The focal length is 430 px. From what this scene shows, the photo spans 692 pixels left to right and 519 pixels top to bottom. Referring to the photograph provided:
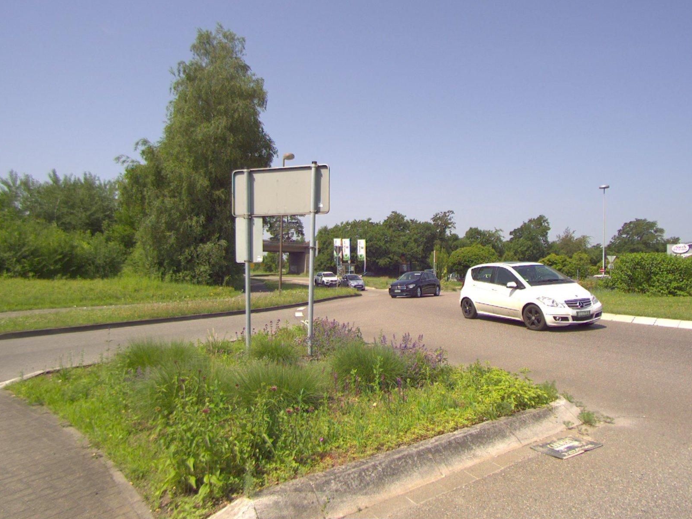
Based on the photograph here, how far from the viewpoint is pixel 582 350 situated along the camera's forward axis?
737 centimetres

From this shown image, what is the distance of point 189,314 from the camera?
44.7 feet

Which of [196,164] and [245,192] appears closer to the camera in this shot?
[245,192]

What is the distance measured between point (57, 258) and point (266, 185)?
24.3m

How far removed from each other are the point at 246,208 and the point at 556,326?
7.31m

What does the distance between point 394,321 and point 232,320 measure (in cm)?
455

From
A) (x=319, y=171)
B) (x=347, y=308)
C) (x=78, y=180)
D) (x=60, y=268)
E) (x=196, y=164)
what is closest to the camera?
(x=319, y=171)

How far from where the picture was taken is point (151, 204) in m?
30.0

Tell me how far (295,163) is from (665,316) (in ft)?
32.3

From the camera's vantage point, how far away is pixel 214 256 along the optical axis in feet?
99.8

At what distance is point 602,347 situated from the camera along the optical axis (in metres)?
7.45

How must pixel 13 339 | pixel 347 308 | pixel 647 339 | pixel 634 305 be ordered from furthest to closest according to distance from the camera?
pixel 347 308 → pixel 634 305 → pixel 13 339 → pixel 647 339

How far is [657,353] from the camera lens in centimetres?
699

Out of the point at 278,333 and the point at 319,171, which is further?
the point at 278,333

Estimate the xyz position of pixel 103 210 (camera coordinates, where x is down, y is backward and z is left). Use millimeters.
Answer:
(-7279, -66391, 37089)

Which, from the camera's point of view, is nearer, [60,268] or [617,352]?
[617,352]

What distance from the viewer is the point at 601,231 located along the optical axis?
70.2m

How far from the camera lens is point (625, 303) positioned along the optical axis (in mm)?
12705

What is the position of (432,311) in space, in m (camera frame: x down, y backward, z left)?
(1.56, -13.12, -2.67)

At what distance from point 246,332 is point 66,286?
55.0 ft

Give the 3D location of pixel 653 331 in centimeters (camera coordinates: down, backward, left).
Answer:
(144, -879, -644)

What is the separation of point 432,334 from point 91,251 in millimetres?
26230

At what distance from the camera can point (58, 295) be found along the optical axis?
19054mm
